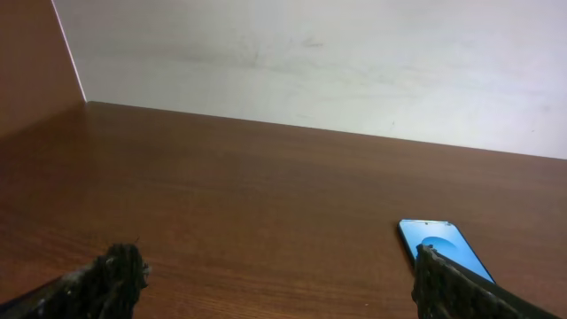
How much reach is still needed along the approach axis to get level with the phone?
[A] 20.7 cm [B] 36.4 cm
[A]
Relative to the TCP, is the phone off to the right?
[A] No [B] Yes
[B]
